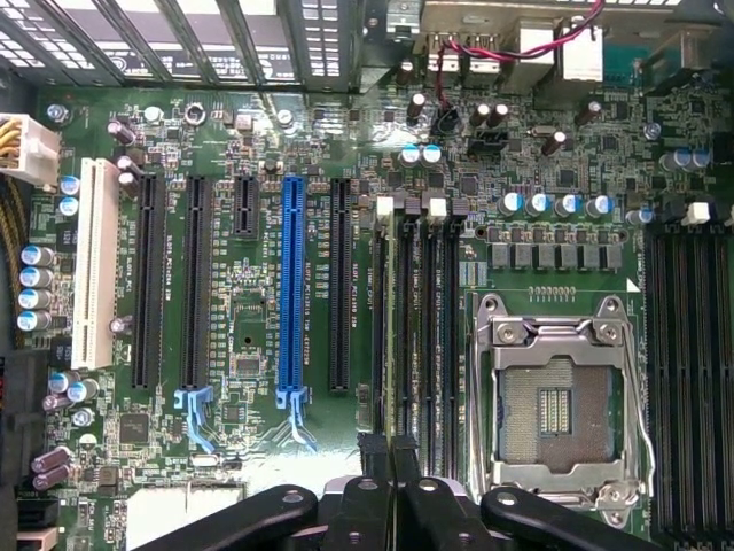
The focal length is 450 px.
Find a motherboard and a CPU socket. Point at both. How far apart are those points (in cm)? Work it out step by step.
Motherboard: pixel (294, 274), depth ≈ 19.6 cm
CPU socket: pixel (569, 441), depth ≈ 19.8 cm
Difference in the image plane ≈ 14.2 cm
Depth difference = 19.8 - 19.6 = 0.2 cm
Distance = sqrt(difference in the image plane^2 + depth difference^2) = sqrt(14.2^2 + 0.2^2) = 14.2 cm
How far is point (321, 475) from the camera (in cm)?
19.5
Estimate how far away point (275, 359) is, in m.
0.198
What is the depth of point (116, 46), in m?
0.174
